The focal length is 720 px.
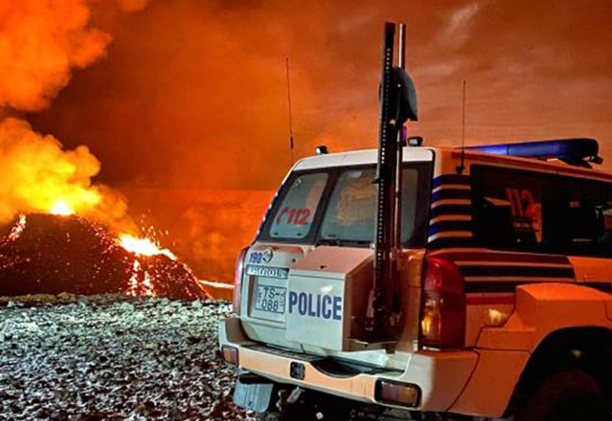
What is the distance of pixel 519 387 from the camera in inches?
151

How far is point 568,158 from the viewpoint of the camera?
494cm

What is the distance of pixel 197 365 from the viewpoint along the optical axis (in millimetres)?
9219

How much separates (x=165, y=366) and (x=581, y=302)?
642 cm

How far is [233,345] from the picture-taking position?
4649mm

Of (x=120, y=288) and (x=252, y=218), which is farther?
(x=252, y=218)

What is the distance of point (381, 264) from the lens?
3.73 m

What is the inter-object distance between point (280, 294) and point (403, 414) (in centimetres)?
103

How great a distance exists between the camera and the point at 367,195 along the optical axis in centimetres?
445

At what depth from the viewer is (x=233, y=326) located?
468 cm

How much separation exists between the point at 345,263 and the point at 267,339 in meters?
0.91

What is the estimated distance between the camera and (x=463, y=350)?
11.7 feet

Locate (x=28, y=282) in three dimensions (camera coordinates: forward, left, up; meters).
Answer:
(21.58, 8.26, -2.16)

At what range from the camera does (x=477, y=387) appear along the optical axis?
11.7 ft

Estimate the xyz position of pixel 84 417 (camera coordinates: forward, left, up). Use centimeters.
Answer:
(648, 202, -188)

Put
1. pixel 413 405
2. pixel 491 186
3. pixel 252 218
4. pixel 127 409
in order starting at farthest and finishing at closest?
1. pixel 252 218
2. pixel 127 409
3. pixel 491 186
4. pixel 413 405

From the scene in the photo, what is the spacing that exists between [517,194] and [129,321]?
11246 millimetres

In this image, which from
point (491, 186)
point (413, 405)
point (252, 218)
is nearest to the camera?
point (413, 405)

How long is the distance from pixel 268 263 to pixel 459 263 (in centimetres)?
131

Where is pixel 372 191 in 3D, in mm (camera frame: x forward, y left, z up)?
(4454, -405, 115)

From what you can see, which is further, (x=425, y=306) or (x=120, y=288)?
(x=120, y=288)

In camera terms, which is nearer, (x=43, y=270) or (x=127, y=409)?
(x=127, y=409)

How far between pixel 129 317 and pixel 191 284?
9.32 m
